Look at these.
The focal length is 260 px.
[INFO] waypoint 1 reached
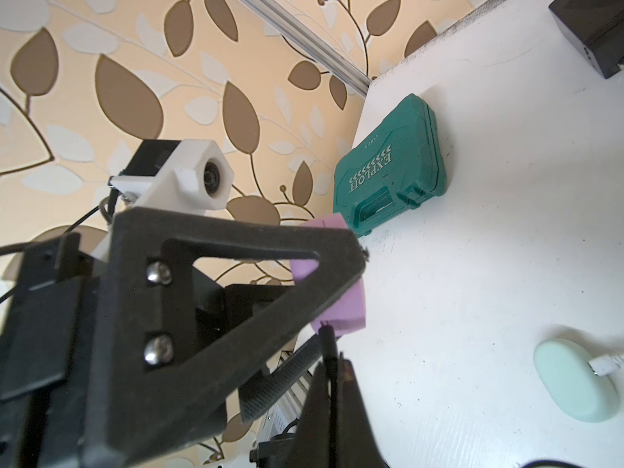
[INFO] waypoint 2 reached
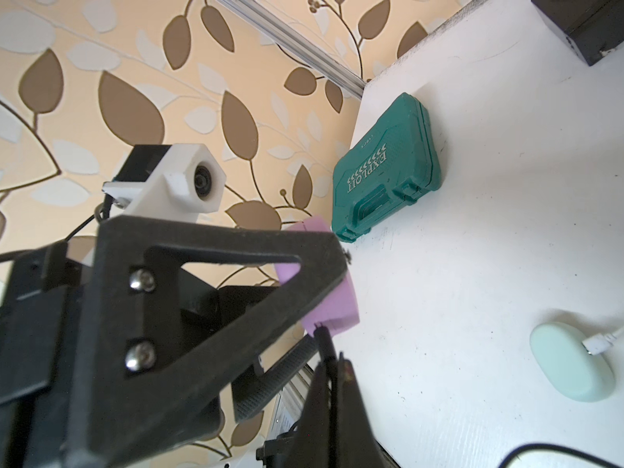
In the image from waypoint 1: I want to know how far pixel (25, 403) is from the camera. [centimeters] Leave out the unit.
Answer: 8.0
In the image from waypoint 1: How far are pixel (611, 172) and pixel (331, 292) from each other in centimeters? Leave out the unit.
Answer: 31.8
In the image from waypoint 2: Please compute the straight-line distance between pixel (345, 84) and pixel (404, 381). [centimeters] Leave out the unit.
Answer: 72.1
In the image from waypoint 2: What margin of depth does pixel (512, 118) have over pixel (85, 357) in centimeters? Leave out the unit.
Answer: 24.2
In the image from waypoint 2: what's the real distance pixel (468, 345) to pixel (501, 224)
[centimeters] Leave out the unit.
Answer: 14.0
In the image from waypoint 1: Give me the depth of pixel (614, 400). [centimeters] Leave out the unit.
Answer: 19.1
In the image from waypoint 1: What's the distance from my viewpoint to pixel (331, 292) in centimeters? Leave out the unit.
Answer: 9.0
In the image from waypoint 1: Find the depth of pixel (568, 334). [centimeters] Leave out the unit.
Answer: 22.6
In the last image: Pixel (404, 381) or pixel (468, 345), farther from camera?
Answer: pixel (404, 381)
